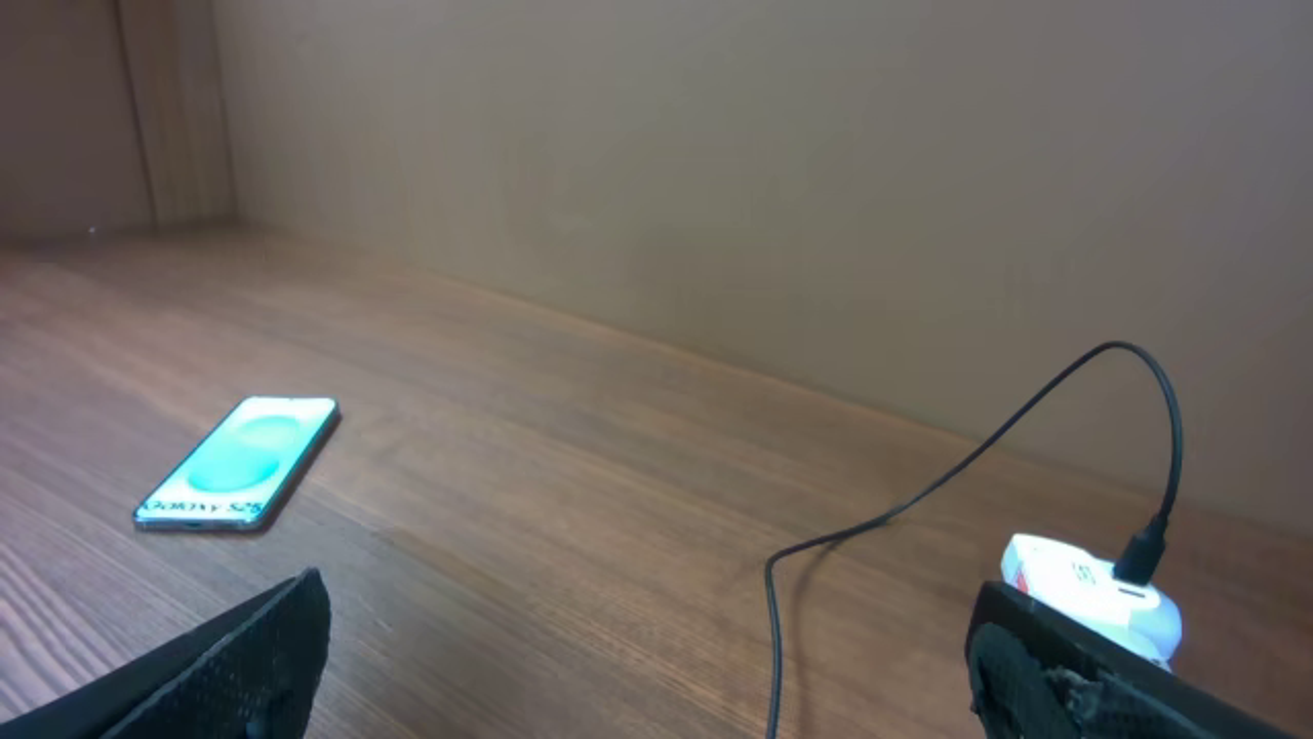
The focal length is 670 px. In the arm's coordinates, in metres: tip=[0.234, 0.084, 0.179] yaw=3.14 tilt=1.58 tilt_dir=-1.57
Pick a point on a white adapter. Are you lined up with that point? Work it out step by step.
White adapter: at (1104, 608)
Spot straight below the gripper: below the image
Offset right in the image ~ 0.192 m
Offset up in the image ~ 0.127 m
Image right, in the arm's axes = (cos(yaw), sin(yaw)) = (cos(3.14), sin(3.14)) = (-1.000, 0.002)
Image up, in the arm's axes = (-sin(yaw), cos(yaw)) = (-0.002, -1.000)
Move = offset right * image right + offset up * image up = 0.192 * (-1.000, 0.002) + 0.127 * (-0.002, -1.000) = (-0.192, -0.127) m
Target = tip + move = (0.234, 0.084) + (-0.192, -0.127) = (0.042, -0.043) m
Length of the move = sqrt((-0.192)**2 + (-0.127)**2) = 0.230 m
Lined up (within 0.02 m)? 0.230 >= 0.02, so no
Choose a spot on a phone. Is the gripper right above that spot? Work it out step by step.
Phone: at (220, 493)
Spot straight below the gripper: below the image
Offset right in the image ~ -0.231 m
Offset up in the image ~ 0.249 m
Image right, in the arm's axes = (cos(yaw), sin(yaw)) = (cos(3.14), sin(3.14)) = (-1.000, 0.002)
Image up, in the arm's axes = (-sin(yaw), cos(yaw)) = (-0.002, -1.000)
Move = offset right * image right + offset up * image up = -0.231 * (-1.000, 0.002) + 0.249 * (-0.002, -1.000) = (0.231, -0.249) m
Target = tip + move = (0.234, 0.084) + (0.231, -0.249) = (0.465, -0.165) m
Length of the move = sqrt(0.231**2 + (-0.249)**2) = 0.340 m
Lined up (within 0.02 m)? 0.340 >= 0.02, so no
